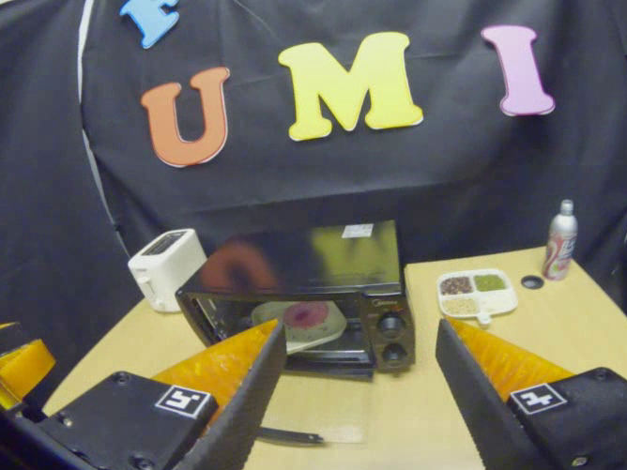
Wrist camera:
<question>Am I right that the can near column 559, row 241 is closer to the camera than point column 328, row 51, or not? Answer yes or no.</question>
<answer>yes</answer>
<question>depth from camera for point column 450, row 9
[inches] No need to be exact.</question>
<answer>20 in</answer>
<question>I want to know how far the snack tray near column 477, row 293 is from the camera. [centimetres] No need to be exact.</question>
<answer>53 cm</answer>
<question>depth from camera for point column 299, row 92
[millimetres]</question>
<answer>699 mm</answer>
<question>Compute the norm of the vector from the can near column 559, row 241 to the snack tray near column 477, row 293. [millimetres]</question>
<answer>214 mm</answer>
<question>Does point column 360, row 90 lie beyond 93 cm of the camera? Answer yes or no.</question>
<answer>no</answer>
